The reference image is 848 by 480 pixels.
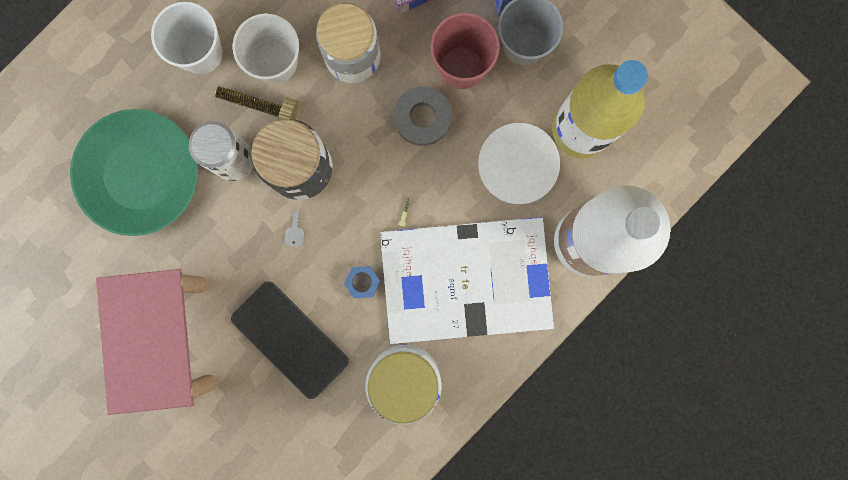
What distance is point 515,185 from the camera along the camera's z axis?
124.3cm

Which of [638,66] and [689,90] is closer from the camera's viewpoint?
[638,66]

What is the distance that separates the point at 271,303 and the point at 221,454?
196 mm

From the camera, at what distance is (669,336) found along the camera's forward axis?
2.104 m

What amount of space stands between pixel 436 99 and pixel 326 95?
0.140 metres

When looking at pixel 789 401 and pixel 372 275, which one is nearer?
pixel 372 275

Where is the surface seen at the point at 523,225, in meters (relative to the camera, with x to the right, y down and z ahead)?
(0.123, -0.018, 1.233)

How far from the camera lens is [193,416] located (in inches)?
48.46

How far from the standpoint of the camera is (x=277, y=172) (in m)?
1.115

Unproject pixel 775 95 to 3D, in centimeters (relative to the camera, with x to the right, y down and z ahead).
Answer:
(44.3, -18.2, 125.4)

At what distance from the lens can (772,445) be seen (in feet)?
6.859

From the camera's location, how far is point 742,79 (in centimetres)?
125.5

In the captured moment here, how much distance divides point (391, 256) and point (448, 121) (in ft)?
0.595

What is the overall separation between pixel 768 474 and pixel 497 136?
1.221 m

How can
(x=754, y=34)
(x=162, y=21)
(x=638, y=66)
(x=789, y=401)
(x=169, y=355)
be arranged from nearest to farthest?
(x=638, y=66)
(x=169, y=355)
(x=162, y=21)
(x=754, y=34)
(x=789, y=401)

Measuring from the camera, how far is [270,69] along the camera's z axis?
1.251 m

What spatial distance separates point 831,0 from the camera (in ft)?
7.035

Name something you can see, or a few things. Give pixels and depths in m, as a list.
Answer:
- jar [291,159]: 1.116 m
